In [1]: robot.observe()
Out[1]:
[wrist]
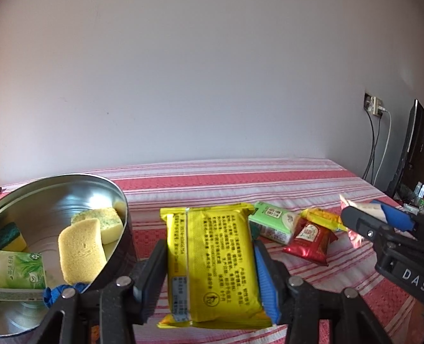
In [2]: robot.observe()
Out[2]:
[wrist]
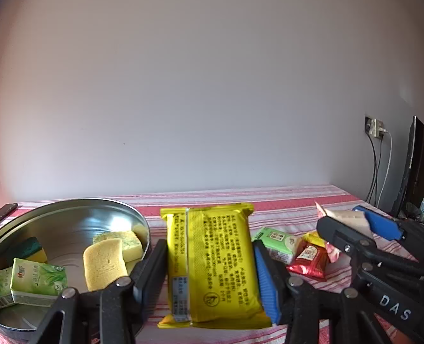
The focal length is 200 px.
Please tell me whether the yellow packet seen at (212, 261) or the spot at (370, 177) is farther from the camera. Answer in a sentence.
When the yellow packet seen at (212, 261) and the spot at (370, 177) are compared by camera distance, the farther is the spot at (370, 177).
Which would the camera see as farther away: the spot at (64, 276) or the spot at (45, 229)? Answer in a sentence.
Comparing how far the spot at (64, 276) and the spot at (45, 229) are from the camera, the farther is the spot at (45, 229).
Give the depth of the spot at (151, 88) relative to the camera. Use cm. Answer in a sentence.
The spot at (151, 88) lies at roughly 43.3 cm from the camera.
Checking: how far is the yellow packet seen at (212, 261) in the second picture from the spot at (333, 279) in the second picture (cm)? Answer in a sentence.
In the real scene, the yellow packet seen at (212, 261) in the second picture and the spot at (333, 279) in the second picture are separated by 20.7 cm, point to point.
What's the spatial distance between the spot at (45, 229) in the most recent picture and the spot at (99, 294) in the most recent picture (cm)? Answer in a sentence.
A string stretched from the spot at (45, 229) in the most recent picture to the spot at (99, 294) in the most recent picture would measure 26.5 cm.
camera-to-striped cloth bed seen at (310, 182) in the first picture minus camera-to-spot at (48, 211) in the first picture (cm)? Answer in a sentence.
Depth-wise, the striped cloth bed seen at (310, 182) in the first picture exceeds the spot at (48, 211) in the first picture by 19.8 cm.
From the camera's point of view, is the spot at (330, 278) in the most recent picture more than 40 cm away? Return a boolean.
False
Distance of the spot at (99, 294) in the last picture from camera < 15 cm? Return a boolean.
True
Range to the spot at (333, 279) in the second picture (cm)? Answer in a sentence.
Along the camera's viewing axis, the spot at (333, 279) in the second picture is 18.9 cm out.
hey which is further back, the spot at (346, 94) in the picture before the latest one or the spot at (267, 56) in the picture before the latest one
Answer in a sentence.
In terms of distance to the camera, between the spot at (346, 94) in the picture before the latest one and the spot at (267, 56) in the picture before the latest one the larger belongs to the spot at (346, 94) in the picture before the latest one.
